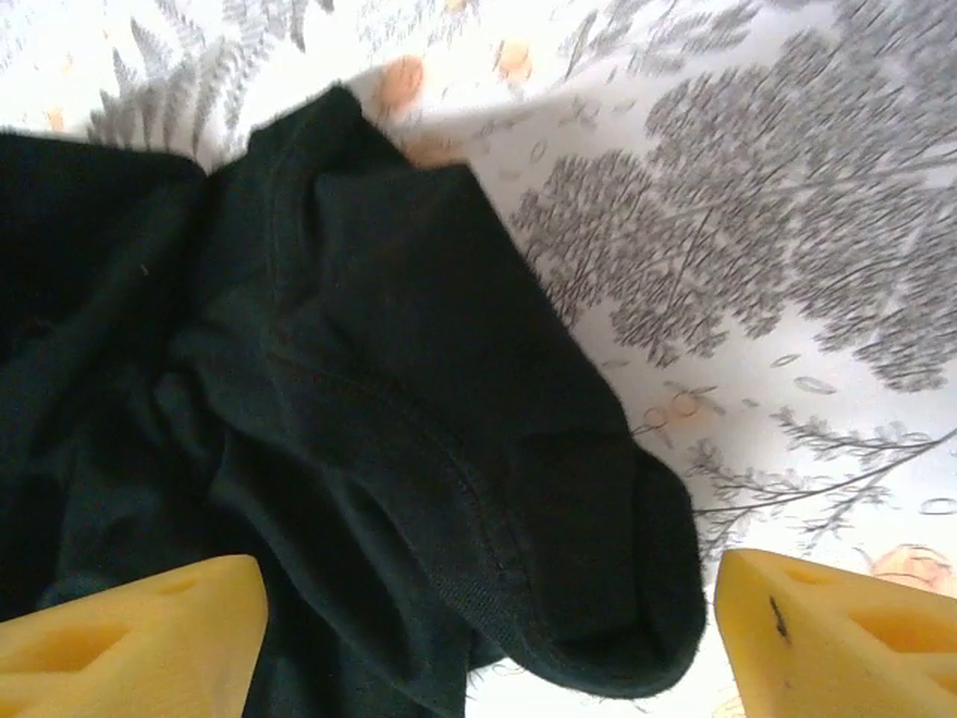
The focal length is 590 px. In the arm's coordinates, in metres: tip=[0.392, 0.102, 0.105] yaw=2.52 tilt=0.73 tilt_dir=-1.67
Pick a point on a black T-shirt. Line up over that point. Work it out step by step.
Black T-shirt: pixel (296, 358)
Going straight down, the gripper lands at: (544, 555)
Offset right in the picture ≈ -0.057 m
Offset up in the picture ≈ 0.044 m
Picture right, in the arm's axes = (cos(yaw), sin(yaw)) = (cos(2.52), sin(2.52)) = (-0.813, 0.582)
Picture up, in the arm's axes = (-sin(yaw), cos(yaw)) = (-0.582, -0.813)
Move = offset right · picture right + offset up · picture up = -0.057 · (-0.813, 0.582) + 0.044 · (-0.582, -0.813) = (0.021, -0.069) m
Target = tip + move = (0.392, 0.102) + (0.021, -0.069) = (0.413, 0.033) m
Length of the move = √(0.021² + (-0.069)²) = 0.072 m
Lined up before the move (within 0.02 m)? 0.072 ≥ 0.02, so no
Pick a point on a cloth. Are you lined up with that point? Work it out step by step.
Cloth: pixel (719, 175)
Going straight down, the gripper lands at: (544, 555)
Offset right in the picture ≈ 0.040 m
Offset up in the picture ≈ 0.099 m
Picture right, in the arm's axes = (cos(yaw), sin(yaw)) = (cos(2.52), sin(2.52)) = (-0.813, 0.582)
Picture up, in the arm's axes = (-sin(yaw), cos(yaw)) = (-0.582, -0.813)
Move = offset right · picture right + offset up · picture up = 0.040 · (-0.813, 0.582) + 0.099 · (-0.582, -0.813) = (-0.090, -0.057) m
Target = tip + move = (0.392, 0.102) + (-0.090, -0.057) = (0.302, 0.045) m
Length of the move = √((-0.090)² + (-0.057)²) = 0.107 m
Lined up (within 0.02 m)? 0.107 ≥ 0.02, so no
